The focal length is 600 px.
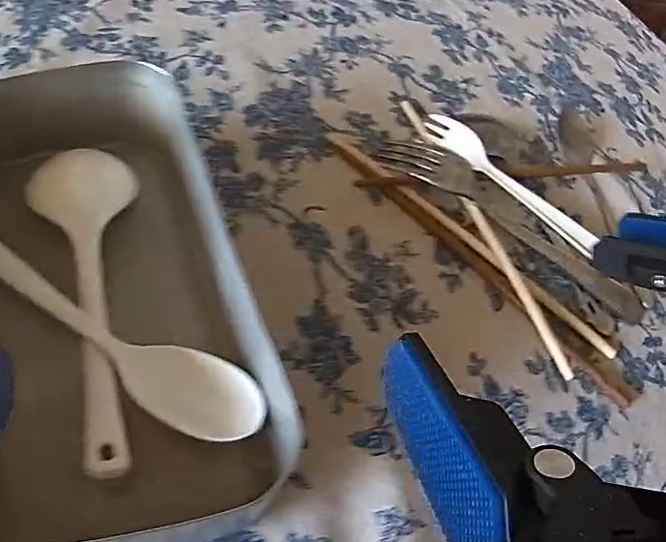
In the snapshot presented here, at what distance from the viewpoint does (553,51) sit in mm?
442

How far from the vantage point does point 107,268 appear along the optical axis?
0.25 meters

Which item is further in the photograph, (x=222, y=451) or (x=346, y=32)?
(x=346, y=32)

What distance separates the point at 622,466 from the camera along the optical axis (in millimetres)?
250

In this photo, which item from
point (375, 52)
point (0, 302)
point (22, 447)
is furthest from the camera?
point (375, 52)

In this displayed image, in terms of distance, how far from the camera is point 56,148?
0.28m

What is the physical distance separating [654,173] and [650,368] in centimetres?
16.1

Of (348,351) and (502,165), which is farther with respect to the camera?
(502,165)

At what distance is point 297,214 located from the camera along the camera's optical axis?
0.967 ft

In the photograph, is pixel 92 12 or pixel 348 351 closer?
pixel 348 351

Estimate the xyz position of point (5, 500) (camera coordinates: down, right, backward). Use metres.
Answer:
(0.090, -0.115, -0.186)

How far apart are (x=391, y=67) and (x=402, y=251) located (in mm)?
152

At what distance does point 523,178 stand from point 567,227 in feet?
0.15

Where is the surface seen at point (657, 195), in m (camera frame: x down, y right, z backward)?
(-0.043, 0.227, -0.365)

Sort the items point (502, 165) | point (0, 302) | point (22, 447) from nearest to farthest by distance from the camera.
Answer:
point (22, 447)
point (0, 302)
point (502, 165)

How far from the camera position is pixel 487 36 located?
0.43m

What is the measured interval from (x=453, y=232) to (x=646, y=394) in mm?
136

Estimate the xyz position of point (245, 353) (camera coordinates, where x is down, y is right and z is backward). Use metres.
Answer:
(0.033, -0.034, -0.236)

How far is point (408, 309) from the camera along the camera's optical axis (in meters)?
0.28

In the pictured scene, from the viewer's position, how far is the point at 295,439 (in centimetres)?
18.5

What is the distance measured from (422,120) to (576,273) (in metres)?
0.13

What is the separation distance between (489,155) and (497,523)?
297 millimetres

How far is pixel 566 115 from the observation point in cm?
36.3
